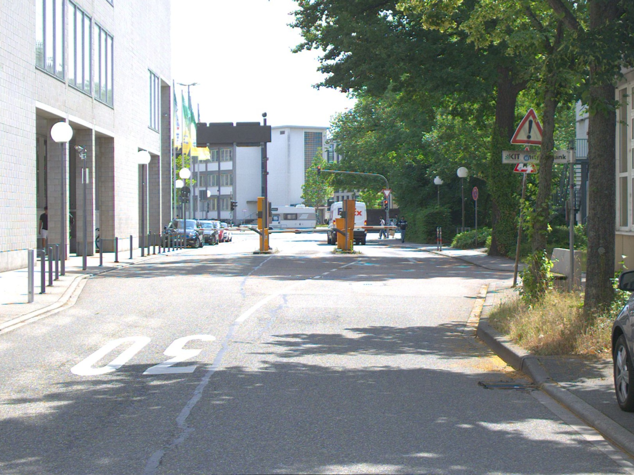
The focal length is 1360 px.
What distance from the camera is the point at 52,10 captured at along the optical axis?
1662 inches

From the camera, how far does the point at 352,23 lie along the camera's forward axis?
159 ft

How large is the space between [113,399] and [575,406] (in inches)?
151

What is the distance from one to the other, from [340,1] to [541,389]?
3684 cm

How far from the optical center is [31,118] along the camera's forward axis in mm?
38441

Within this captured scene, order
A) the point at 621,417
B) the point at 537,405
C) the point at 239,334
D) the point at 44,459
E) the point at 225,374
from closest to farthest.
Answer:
the point at 44,459 < the point at 621,417 < the point at 537,405 < the point at 225,374 < the point at 239,334

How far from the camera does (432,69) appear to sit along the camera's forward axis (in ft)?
139

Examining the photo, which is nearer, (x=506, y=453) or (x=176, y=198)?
(x=506, y=453)

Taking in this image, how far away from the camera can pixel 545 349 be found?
14240 mm

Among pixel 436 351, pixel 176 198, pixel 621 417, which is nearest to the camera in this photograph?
pixel 621 417

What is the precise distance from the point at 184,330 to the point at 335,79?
28.7 m

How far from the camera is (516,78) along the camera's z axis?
4743 cm

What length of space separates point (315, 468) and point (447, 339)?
8.99m

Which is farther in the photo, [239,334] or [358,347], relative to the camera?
[239,334]

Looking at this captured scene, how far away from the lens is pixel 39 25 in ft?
129

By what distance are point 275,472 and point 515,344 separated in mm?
7541

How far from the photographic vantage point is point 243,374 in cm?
1307

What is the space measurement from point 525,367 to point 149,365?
12.7ft

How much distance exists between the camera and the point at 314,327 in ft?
60.4

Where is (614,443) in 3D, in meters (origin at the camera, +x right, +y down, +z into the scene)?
(2.07, 1.42, 9.44)

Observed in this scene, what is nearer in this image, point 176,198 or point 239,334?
point 239,334

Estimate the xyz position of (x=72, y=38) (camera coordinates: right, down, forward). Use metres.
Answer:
(-8.18, -6.64, 45.46)

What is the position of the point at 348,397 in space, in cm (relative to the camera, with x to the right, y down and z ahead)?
(27, 136, 1160)
